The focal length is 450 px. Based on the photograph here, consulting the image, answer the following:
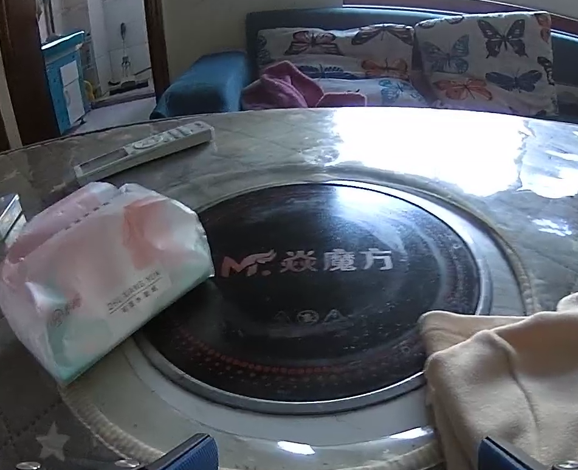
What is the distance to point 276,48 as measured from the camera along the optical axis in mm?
1654

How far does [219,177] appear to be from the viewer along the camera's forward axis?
1.334ft

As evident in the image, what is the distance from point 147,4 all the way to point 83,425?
199.3 cm

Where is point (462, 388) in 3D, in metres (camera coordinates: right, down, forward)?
(0.070, 0.061, 0.165)

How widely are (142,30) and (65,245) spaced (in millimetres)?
4108

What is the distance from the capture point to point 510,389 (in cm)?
16.5

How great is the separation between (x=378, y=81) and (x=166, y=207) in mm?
1497

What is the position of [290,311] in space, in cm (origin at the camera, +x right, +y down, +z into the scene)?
(0.1, 4.3, 25.3)

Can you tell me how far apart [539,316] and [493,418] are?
0.063m

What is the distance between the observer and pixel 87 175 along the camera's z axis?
16.70 inches

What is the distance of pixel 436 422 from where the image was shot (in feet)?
0.570

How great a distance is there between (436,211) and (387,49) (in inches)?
59.31

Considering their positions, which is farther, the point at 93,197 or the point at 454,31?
the point at 454,31

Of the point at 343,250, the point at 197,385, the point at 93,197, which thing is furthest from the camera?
the point at 343,250

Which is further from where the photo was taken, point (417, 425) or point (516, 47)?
point (516, 47)

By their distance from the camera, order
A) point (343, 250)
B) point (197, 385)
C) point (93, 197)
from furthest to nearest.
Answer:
point (343, 250) → point (93, 197) → point (197, 385)

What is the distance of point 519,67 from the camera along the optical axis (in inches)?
63.03

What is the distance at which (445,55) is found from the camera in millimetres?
1625

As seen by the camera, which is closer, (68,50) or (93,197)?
(93,197)

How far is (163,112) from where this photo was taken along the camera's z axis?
1172 mm

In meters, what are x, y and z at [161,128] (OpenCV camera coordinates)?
(-0.160, -0.138, 0.545)

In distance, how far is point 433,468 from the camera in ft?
0.526

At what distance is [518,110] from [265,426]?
180.9 centimetres
